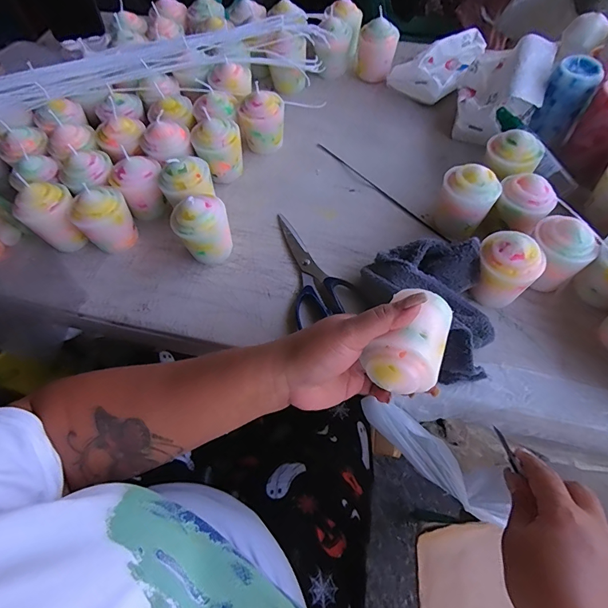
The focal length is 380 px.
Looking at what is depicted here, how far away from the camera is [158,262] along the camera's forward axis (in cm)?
43.6

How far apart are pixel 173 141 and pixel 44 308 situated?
23.7 cm

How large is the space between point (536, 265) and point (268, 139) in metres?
0.346

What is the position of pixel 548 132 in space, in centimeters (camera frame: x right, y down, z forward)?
(31.3, -22.0, 48.9)

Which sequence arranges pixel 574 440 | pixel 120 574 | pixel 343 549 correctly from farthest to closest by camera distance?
pixel 343 549
pixel 574 440
pixel 120 574

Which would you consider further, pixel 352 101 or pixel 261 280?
pixel 352 101

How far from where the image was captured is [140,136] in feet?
1.514

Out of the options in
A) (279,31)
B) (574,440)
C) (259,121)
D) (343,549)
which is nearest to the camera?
(574,440)

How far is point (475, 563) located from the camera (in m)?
0.362

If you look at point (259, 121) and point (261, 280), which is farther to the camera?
point (259, 121)

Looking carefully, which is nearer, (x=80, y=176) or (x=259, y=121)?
(x=80, y=176)

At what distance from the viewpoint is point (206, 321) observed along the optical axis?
398 millimetres

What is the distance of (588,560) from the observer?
0.229 meters

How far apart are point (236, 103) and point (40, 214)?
0.870ft

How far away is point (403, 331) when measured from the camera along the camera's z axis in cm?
27.0

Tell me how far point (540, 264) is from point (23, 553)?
413mm

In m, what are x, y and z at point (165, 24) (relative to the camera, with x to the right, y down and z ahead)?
(-0.206, -0.415, 0.566)

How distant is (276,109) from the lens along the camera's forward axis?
18.70 inches

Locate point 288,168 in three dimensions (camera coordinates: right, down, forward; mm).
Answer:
(-20, -181, 509)

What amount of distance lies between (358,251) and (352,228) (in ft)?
0.116

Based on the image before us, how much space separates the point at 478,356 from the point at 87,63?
1.920ft

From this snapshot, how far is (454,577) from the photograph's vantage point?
35.5 cm

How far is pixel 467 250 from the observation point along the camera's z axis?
359mm
